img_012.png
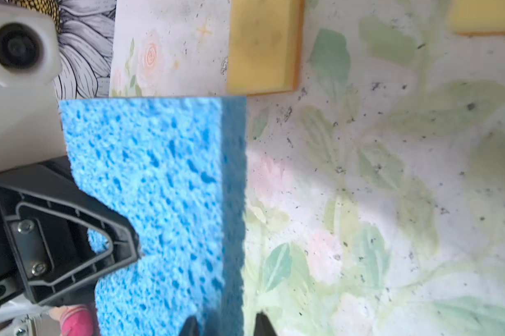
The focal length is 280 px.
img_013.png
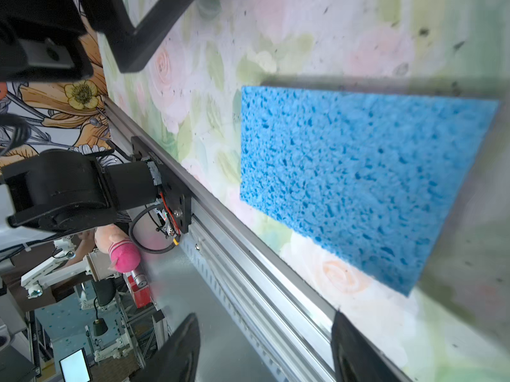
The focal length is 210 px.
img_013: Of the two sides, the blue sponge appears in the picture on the right.
